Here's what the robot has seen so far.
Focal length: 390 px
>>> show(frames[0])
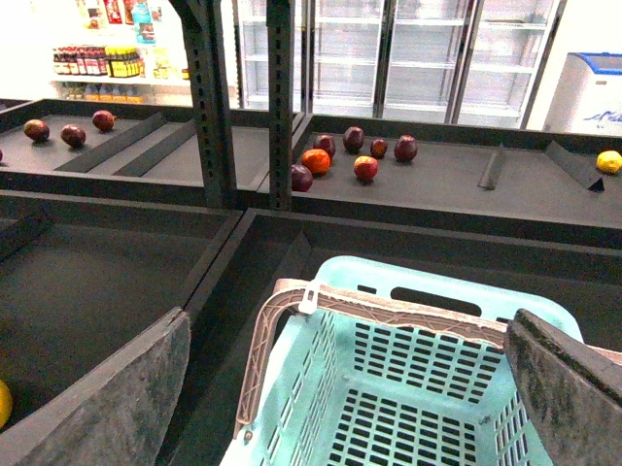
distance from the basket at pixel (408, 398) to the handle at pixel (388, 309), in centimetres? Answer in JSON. {"answer_cm": 33.9}
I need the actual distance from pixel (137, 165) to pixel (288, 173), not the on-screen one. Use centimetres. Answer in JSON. {"answer_cm": 63.2}
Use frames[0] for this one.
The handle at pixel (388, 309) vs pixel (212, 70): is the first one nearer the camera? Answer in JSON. {"answer": true}
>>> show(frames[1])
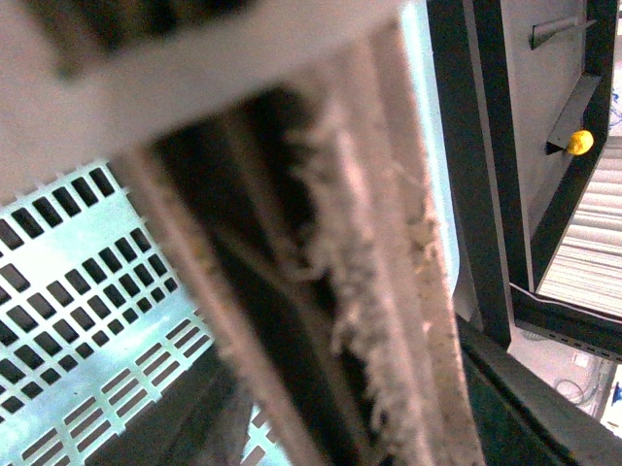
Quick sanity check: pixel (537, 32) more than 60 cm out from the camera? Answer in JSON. {"answer": true}
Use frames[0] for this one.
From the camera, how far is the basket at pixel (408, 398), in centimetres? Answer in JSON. {"answer_cm": 53.6}
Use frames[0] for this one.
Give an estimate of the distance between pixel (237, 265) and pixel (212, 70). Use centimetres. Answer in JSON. {"answer_cm": 37.6}
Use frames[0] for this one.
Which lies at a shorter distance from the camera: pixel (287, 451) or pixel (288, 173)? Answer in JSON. {"answer": "pixel (287, 451)"}
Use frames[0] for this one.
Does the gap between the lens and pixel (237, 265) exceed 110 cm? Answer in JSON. {"answer": false}
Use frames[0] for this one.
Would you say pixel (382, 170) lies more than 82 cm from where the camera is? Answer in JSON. {"answer": true}
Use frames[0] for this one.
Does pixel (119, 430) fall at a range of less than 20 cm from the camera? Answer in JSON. {"answer": true}
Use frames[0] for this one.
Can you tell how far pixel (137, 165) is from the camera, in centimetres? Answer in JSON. {"answer_cm": 120.8}
